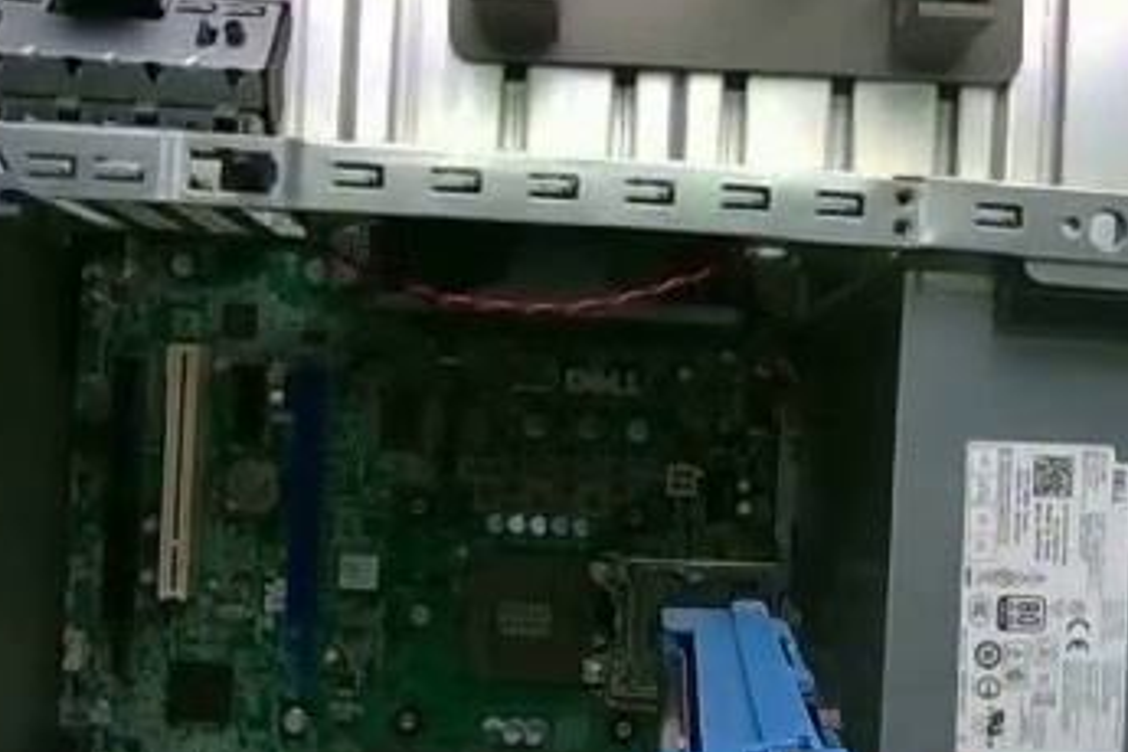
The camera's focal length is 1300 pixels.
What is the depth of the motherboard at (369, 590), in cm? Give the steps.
Actual size ~ 20.4 cm
Endpoints: (70, 576), (664, 605)
Size in pixels = sqrt((664 - 70)**2 + (605 - 576)**2) = 595 px
Depth = focal length * actual size / size in pixels = 1300 * 20.4 / 595 = 44.6 cm
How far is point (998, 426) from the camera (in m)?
0.318
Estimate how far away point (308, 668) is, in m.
0.445
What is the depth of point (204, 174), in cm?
29.0
